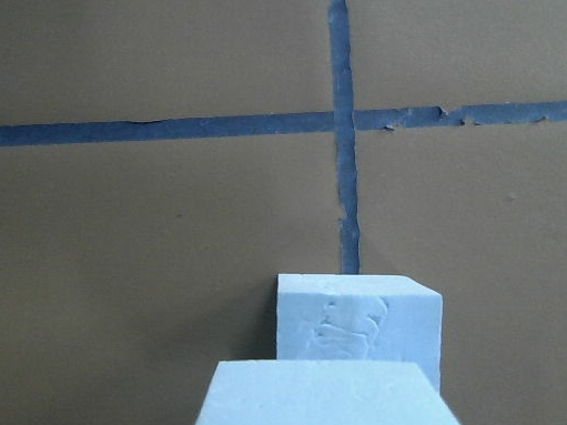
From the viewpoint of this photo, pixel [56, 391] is 238 mm away.
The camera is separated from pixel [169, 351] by 240 mm.
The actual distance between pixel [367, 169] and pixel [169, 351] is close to 126 mm.
